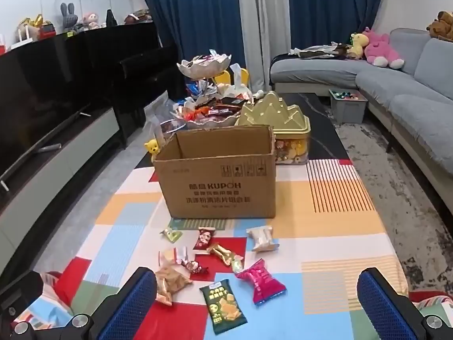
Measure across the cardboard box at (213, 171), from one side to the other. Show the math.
Real size ≈ 20.5 cm
Opposite edges: (213, 128), (214, 218)
Apparent size = sqrt((214 - 213)^2 + (218 - 128)^2) = 90 px
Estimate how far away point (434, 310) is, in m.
0.266
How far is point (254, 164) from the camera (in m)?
0.430
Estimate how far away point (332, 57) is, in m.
2.009
